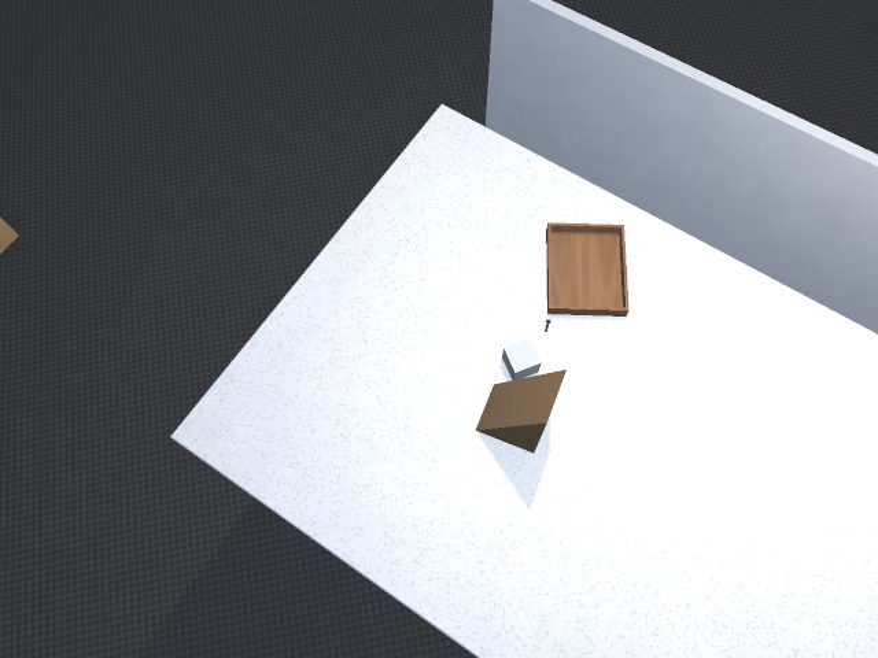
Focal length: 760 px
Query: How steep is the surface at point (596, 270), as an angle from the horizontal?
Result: 0 deg.
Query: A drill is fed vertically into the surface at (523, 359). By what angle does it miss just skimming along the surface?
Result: 89 deg.
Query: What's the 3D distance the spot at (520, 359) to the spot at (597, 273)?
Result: 20 centimeters.
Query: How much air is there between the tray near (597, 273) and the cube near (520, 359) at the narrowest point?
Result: 6 centimeters.
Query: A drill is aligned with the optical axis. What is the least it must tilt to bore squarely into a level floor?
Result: 23 deg.
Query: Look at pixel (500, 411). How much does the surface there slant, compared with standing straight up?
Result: 29 deg.
